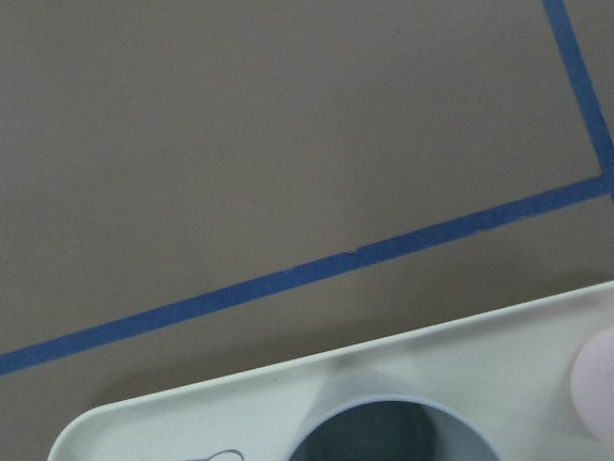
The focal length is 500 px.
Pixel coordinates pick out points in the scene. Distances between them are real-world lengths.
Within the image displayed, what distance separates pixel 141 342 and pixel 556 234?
20.8cm

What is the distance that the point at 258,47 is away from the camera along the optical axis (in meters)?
0.254

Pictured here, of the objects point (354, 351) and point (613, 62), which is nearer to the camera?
point (354, 351)

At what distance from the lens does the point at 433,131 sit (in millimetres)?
248

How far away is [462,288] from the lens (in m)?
0.240

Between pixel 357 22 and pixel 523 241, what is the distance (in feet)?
0.447

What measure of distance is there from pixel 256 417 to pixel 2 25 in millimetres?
239

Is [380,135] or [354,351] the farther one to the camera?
[380,135]

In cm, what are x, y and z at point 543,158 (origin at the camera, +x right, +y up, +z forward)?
(11.6, 3.5, 24.6)

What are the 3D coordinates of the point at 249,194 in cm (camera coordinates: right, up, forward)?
(-2.8, 1.8, 24.7)

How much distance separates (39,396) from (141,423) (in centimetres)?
5.3

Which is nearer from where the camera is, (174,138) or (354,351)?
(354,351)

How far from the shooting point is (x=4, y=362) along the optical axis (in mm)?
241

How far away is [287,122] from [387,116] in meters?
0.050

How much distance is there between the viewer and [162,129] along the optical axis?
0.824 ft

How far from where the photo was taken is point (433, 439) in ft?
0.752

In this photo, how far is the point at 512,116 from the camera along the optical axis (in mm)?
249

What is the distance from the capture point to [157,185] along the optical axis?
9.77 inches

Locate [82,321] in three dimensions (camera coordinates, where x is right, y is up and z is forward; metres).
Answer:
(-0.110, -0.045, 0.242)

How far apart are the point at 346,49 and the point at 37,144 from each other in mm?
163

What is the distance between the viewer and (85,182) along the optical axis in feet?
0.817
